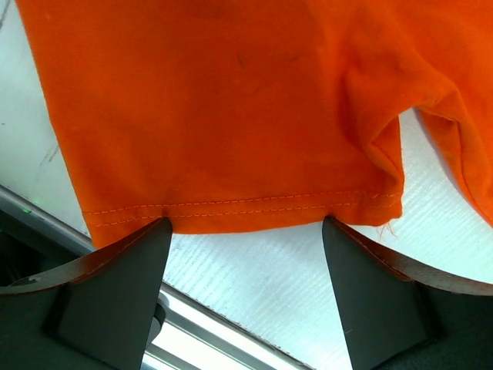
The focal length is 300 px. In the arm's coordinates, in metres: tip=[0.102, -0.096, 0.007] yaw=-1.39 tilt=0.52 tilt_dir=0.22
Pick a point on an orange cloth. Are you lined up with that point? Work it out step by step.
Orange cloth: pixel (218, 116)
Going straight down, the gripper lands at: (244, 224)
Error right in the image: about -0.011 m
Error up in the image: about 0.054 m
Image right, in the arm's axes = (cos(yaw), sin(yaw)) = (cos(-1.39), sin(-1.39)) = (0.180, -0.984)
Image up, in the arm's axes = (-sin(yaw), cos(yaw)) = (0.984, 0.180)
Move = error right * image right + error up * image up = -0.011 * (0.180, -0.984) + 0.054 * (0.984, 0.180) = (0.051, 0.021) m
New position = tip + move = (0.102, -0.096) + (0.051, 0.021) = (0.153, -0.075) m
Length of the move = sqrt(0.051^2 + 0.021^2) = 0.055 m
Lined up (within 0.02 m)? 0.055 >= 0.02, so no
